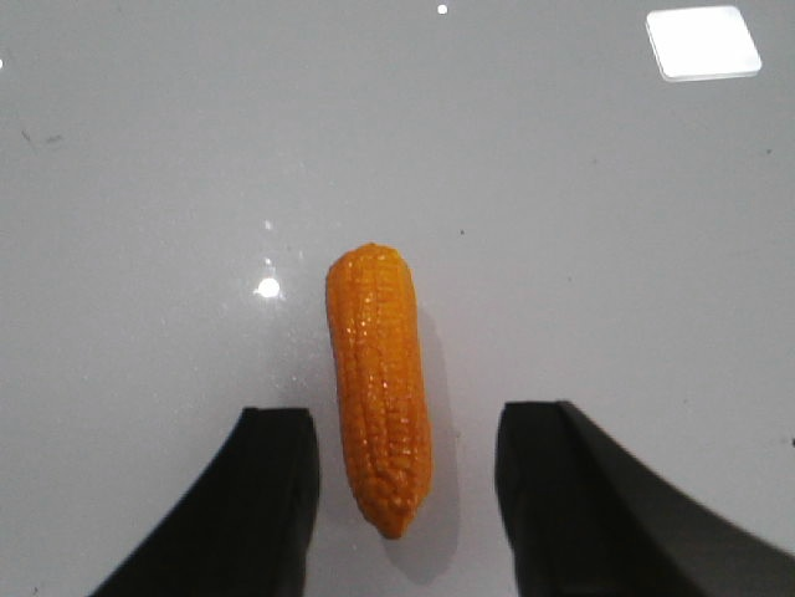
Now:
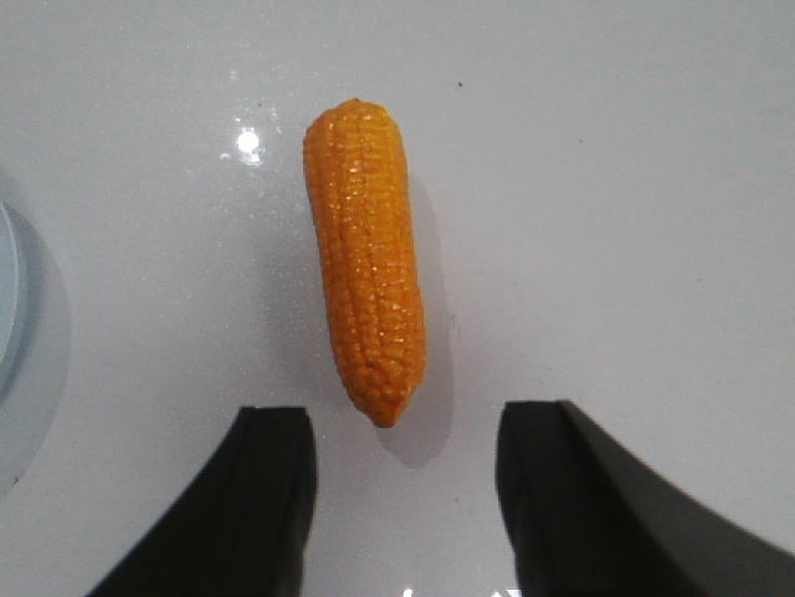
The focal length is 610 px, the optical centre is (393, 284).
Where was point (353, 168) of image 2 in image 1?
[368, 298]
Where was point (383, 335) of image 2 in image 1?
[391, 446]
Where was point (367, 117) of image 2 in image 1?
[381, 257]
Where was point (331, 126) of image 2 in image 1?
[350, 264]
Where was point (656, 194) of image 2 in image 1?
[638, 325]
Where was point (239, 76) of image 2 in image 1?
[272, 225]
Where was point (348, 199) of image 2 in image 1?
[363, 325]
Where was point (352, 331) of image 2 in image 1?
[363, 442]
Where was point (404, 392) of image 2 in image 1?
[411, 502]
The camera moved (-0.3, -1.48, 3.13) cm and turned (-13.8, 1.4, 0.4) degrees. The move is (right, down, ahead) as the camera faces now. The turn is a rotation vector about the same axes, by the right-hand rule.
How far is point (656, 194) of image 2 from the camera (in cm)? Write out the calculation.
In image 1: (638, 325)
Lens distortion: small
Corrected for the turn = (638, 325) rotated by (13.8, -1.4, -0.4) degrees = (624, 176)
Disparity in x = 624 - 656 = -32 px
Pixels from centre = 624 - 393 = 231 px
Depth = (focal length * move right - pixels from centre * move ahead) / disparity = (610 * (-0.3) - 231 * 3.13) / (-32) = (-183 - 723.03) / (-32) = -906.03 / (-32) = 28.3 cm
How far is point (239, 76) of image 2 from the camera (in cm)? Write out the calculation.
In image 1: (272, 225)
Lens distortion: small
Corrected for the turn = (272, 225) rotated by (13.8, -1.4, -0.4) degrees = (248, 70)
Disparity in x = 248 - 239 = 9 px, too small to triangulate
Estimated depth ≈ 30.8 cm
